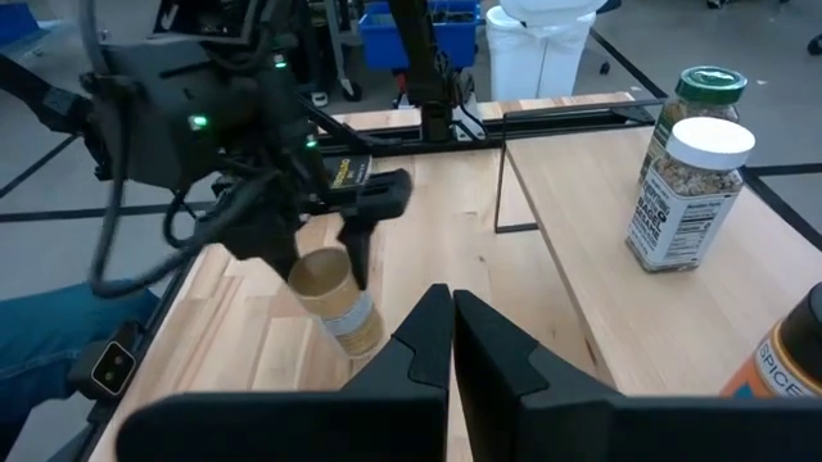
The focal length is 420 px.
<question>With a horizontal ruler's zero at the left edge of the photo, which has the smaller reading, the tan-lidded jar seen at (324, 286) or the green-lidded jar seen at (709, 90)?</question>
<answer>the tan-lidded jar</answer>
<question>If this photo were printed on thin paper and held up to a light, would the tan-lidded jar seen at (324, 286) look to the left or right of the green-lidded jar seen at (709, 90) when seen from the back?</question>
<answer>right</answer>
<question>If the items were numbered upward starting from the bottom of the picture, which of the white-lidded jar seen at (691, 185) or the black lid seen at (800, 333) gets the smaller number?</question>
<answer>the black lid</answer>
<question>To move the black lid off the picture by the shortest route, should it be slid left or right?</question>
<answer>right</answer>
